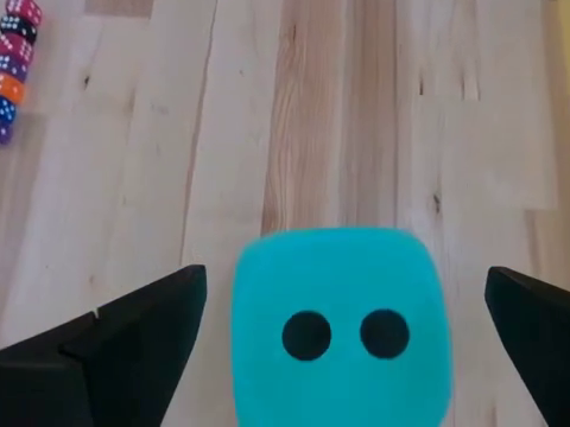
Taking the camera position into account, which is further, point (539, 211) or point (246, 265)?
point (539, 211)

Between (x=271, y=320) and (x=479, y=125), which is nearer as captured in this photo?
(x=271, y=320)

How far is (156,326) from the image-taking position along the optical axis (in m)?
0.081

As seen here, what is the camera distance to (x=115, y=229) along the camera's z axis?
232 mm

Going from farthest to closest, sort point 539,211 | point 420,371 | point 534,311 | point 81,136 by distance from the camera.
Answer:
point 81,136 > point 539,211 > point 420,371 > point 534,311

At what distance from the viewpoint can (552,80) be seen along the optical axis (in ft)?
0.774

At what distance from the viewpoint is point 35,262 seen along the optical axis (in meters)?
0.231

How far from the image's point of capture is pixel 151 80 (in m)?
0.255

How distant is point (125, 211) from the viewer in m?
0.234

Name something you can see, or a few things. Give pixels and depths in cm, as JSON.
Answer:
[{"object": "cyan die", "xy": [341, 326], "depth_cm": 13.4}]

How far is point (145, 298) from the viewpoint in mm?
84

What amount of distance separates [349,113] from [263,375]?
0.167m

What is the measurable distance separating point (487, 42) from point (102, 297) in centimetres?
28.5

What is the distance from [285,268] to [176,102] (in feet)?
0.516

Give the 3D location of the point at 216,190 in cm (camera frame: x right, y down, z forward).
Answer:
(-4.0, -1.4, 23.4)

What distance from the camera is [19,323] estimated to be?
0.223 m

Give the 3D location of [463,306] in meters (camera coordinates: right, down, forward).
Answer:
(0.099, 0.052, 0.208)
